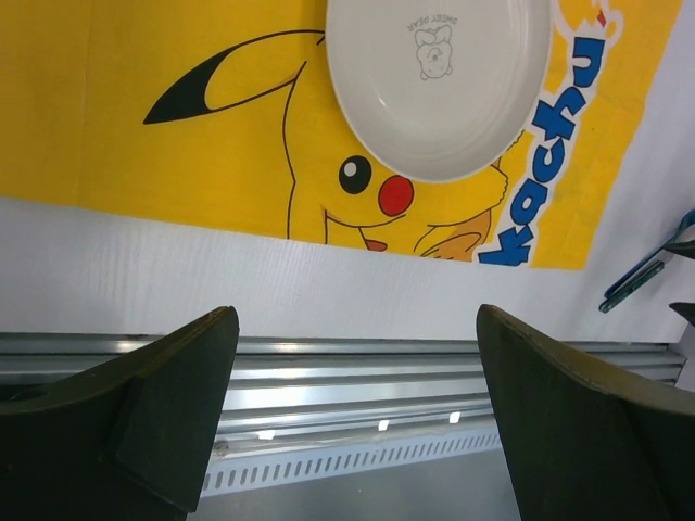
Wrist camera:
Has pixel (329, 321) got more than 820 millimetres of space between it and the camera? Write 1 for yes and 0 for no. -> 0
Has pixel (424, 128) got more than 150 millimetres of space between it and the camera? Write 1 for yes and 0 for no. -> 1
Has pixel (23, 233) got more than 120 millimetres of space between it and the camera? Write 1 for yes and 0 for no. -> 1
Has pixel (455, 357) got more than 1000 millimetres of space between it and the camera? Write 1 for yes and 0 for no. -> 0
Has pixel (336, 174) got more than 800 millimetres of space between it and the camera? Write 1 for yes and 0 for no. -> 0
